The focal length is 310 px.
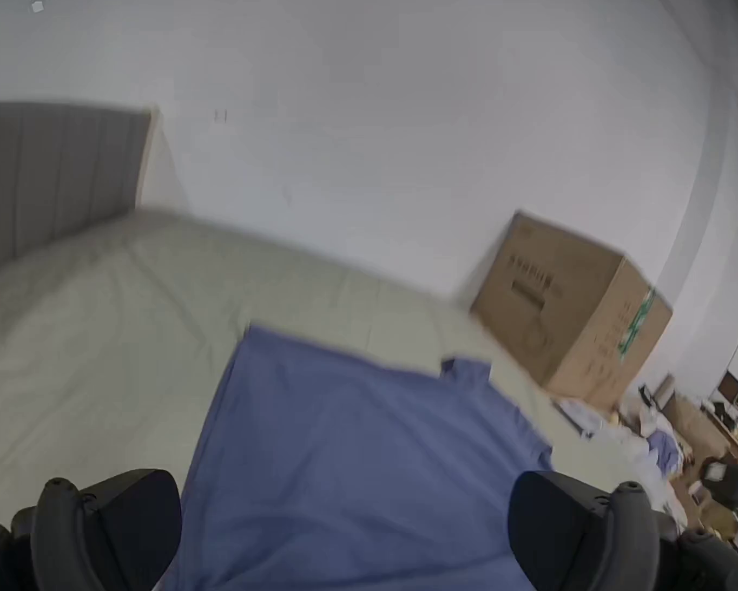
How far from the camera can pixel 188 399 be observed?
324mm

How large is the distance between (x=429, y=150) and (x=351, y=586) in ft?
4.093

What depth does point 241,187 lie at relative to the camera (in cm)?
104.2

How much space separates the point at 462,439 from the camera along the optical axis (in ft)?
1.567

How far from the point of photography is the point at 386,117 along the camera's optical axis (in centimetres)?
102.3

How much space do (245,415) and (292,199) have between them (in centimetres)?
91.9

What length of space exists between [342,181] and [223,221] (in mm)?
465

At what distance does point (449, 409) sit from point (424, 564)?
1.069 feet

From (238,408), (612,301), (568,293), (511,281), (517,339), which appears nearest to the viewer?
(238,408)

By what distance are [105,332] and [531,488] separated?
51.3 cm

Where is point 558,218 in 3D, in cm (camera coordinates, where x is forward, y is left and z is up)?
(129.9, -92.0, 38.8)

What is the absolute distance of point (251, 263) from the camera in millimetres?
778

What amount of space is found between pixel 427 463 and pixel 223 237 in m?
0.835

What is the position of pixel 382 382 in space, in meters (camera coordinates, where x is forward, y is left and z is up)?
(0.534, -0.025, -0.155)

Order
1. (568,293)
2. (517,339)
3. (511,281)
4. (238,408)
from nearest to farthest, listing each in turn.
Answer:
(238,408), (568,293), (517,339), (511,281)

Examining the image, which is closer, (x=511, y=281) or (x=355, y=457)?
(x=355, y=457)

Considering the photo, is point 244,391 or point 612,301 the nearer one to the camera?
point 244,391

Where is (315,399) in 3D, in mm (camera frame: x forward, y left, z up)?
(426, 77, -152)

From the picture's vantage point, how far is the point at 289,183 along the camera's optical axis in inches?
42.17

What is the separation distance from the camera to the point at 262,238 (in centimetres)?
101.2

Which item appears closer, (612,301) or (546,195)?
(612,301)

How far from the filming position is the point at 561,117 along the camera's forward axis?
108.4cm

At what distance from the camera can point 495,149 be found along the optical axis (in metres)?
1.127
